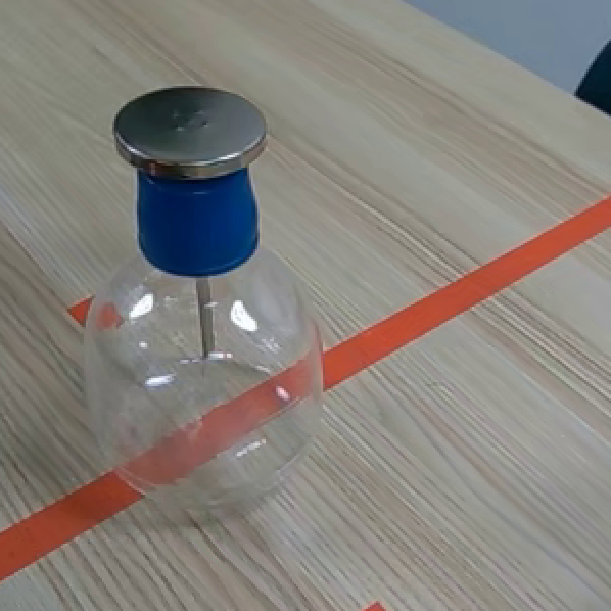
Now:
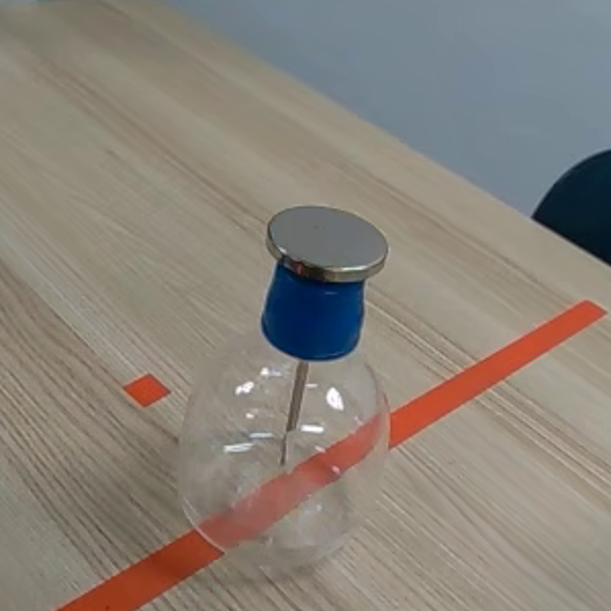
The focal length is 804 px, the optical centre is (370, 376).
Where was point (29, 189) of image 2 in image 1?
[2, 96]
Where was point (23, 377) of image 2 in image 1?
out of view
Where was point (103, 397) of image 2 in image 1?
[44, 321]
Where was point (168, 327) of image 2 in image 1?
[127, 241]
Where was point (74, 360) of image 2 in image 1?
[20, 282]
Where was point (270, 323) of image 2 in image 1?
[143, 236]
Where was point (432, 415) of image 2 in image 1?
[415, 330]
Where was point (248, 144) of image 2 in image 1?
[250, 30]
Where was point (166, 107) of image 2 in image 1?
out of view
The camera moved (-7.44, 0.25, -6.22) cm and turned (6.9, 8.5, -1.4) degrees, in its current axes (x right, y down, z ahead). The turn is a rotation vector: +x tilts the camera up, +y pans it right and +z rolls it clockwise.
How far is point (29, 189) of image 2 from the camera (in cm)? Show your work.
In image 1: (2, 96)
Lens distortion: small
Corrected for the turn = (2, 96) rotated by (-6.9, -8.5, 1.4) degrees = (-131, 172)
Parallax in x = -131 - 29 = -160 px
Pixels from centre = -131 - 370 = -501 px
Depth = (focal length * move right - pixels from centre * move ahead) / parallax = (804 * (-7.44) - (-501) * (-6.22)) / (-160) = (-5981.76 - 3116.22) / (-160) = -9097.98 / (-160) = 56.9 cm
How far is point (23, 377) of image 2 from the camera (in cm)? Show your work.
In image 1: out of view, so can't triangulate
Depth by eye ≈ 42.9 cm
